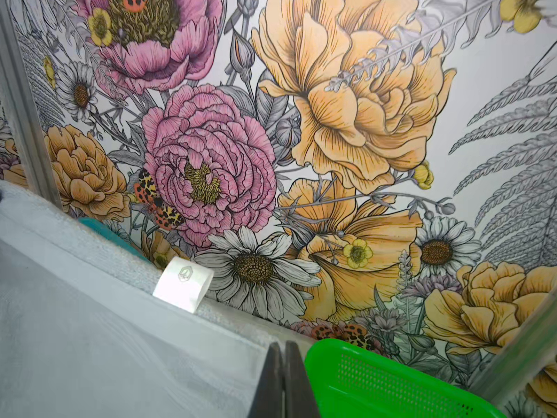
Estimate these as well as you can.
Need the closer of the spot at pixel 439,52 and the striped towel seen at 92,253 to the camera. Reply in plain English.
This image doesn't seem to have a striped towel in it.
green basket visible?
yes
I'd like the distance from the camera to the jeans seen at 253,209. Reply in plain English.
I'd need a view that shows the jeans, and this one doesn't.
